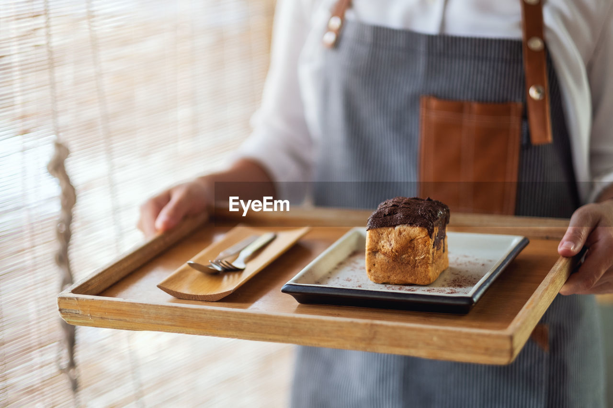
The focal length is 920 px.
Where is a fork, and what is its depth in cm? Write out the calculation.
Location: (223, 256)
Edges: (197, 270), (256, 237)
Span in pixels = √((256 − 197)² + (270 − 237)²) = 68 px
True span ≈ 6.2 cm
Distance = focal length × true span / span in pixels = 920 × 6.2 / 68 = 83.9 cm
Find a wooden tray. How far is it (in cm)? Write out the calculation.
Location: (326, 323)
Edges: (61, 293), (554, 297)
Span in pixels = √((554 − 61)² + (297 − 293)²) = 493 px
True span ≈ 39.4 cm
Distance = focal length × true span / span in pixels = 920 × 39.4 / 493 = 73.5 cm
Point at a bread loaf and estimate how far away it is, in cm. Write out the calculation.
Location: (407, 241)
Edges: (383, 282), (431, 199)
Span in pixels = √((431 − 383)² + (282 − 199)²) = 96 px
True span ≈ 8.0 cm
Distance = focal length × true span / span in pixels = 920 × 8.0 / 96 = 76.7 cm
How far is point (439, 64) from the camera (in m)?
0.974
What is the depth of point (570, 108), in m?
0.939
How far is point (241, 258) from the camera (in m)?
0.825
